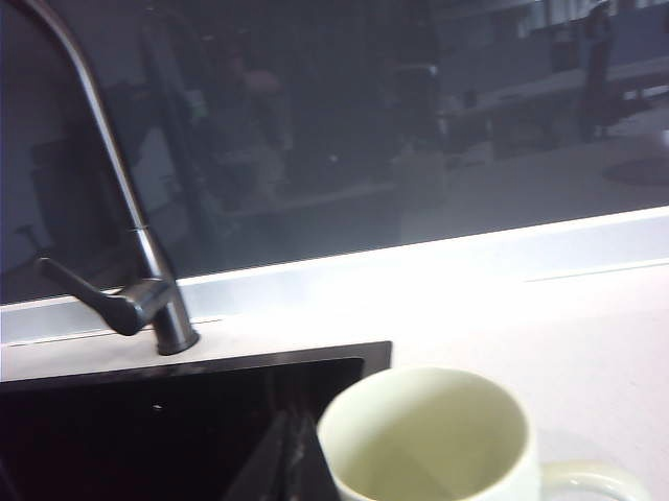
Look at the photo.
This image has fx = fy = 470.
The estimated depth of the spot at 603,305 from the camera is 44.1 cm.
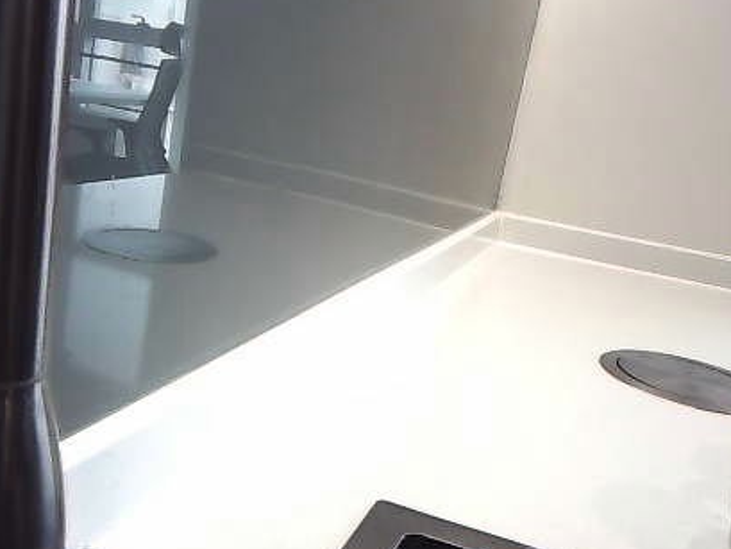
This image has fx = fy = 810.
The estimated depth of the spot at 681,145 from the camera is 120.9 cm.
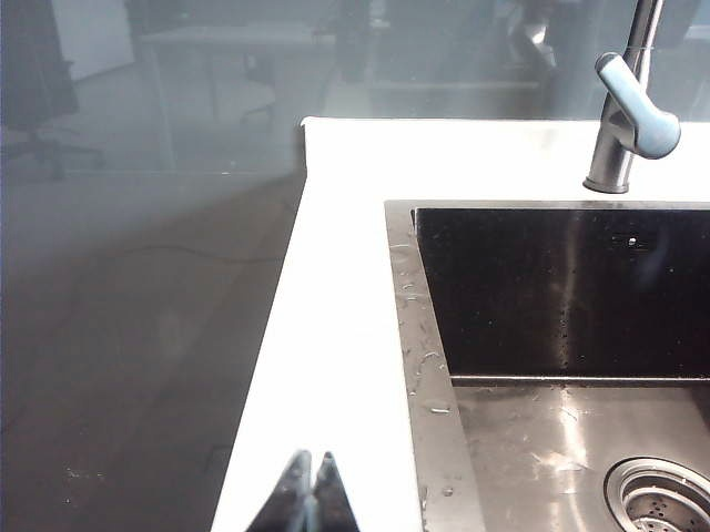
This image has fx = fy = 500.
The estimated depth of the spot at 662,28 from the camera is 55.7 cm.
